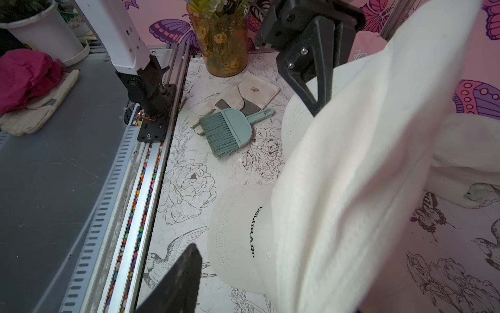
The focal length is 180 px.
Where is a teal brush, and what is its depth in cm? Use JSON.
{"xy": [226, 126], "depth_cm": 45.1}
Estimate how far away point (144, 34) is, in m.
0.640
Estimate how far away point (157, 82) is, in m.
0.428
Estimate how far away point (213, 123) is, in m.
0.453
